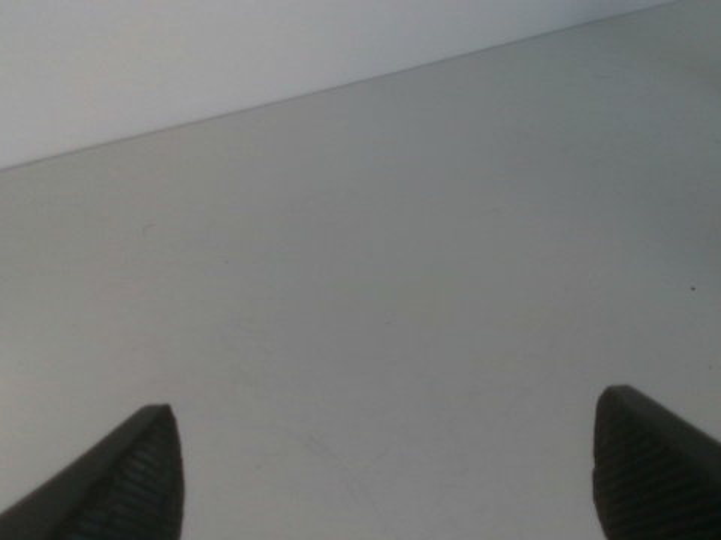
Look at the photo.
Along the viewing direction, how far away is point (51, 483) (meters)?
About 0.090 m.

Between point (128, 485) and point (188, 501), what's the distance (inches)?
Estimated: 12.2 in.

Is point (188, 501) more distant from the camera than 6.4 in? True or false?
True.

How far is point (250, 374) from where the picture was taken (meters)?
Roughly 0.440 m.

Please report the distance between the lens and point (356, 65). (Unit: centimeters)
Depth: 65.5 cm.

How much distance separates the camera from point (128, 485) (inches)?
It's roughly 3.8 in from the lens.

